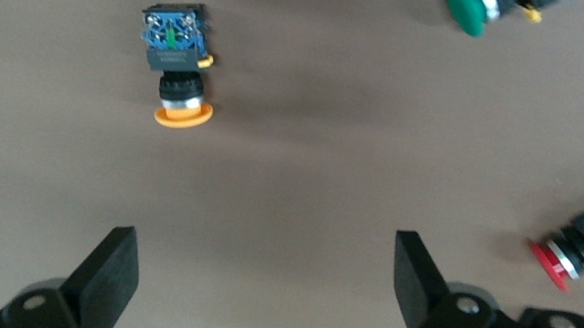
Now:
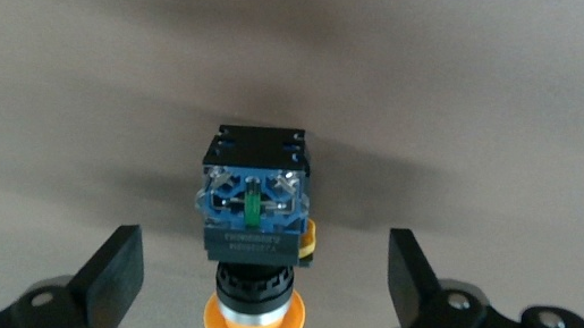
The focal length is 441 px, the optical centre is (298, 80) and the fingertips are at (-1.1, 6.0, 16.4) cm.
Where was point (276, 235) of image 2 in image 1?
[184, 51]
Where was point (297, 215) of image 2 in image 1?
[194, 39]
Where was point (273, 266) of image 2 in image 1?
[186, 71]
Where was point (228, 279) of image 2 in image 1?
[164, 84]
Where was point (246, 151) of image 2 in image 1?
[167, 7]
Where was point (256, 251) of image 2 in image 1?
[175, 62]
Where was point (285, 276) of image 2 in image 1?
[195, 82]
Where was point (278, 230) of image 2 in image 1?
[185, 49]
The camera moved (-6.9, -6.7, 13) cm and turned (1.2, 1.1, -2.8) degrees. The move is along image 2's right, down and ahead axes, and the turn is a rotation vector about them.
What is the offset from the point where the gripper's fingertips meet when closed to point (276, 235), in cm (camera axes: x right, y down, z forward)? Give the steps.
Same point in image 1: (184, 51)
Lens distortion: small
Corrected for the turn = (184, 51) rotated by (-1.2, -1.1, 2.8) degrees = (176, 54)
Shift in y = 54 - 235 = -181 px
Pixels from centre = 54 - 80 = -26 px
Depth = (focal length * move down - pixels from centre * move ahead) / shift = (441 * (-6.7) - (-26) * 13) / (-181) = (-2954.7 - (-338)) / (-181) = -2616.7 / (-181) = 14.5 cm
Right of the camera = (x - centre x) * depth / focal length = (276 - 298) * 14.5 / 441 = -0.7 cm
Down from the camera = (y - centre y) * depth / focal length = (235 - 80) * 14.5 / 441 = 5.1 cm
Offset = (right, down, depth) - fingertips = (-0.7, 5.1, 14.5) - (-1.1, 6.0, 16.4) = (0.4, -0.9, -1.9) cm
Between the fingers? maybe
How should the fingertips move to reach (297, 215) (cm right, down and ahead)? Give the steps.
Same point in image 1: (194, 39)
Lens distortion: small
Corrected for the turn = (194, 39) rotated by (-1.2, -1.1, 2.8) degrees = (187, 43)
Shift in y = 43 - 215 = -172 px
Pixels from centre = 43 - 80 = -37 px
Depth = (focal length * move down - pixels from centre * move ahead) / shift = (441 * (-6.7) - (-37) * 13) / (-172) = (-2954.7 - (-481)) / (-172) = -2473.7 / (-172) = 14.4 cm
Right of the camera = (x - centre x) * depth / focal length = (297 - 298) * 14.4 / 441 = 0.0 cm
Down from the camera = (y - centre y) * depth / focal length = (215 - 80) * 14.4 / 441 = 4.4 cm
Offset = (right, down, depth) - fingertips = (0.0, 4.4, 14.4) - (-1.1, 6.0, 16.4) = (1.1, -1.6, -2.0) cm
Between the fingers? maybe
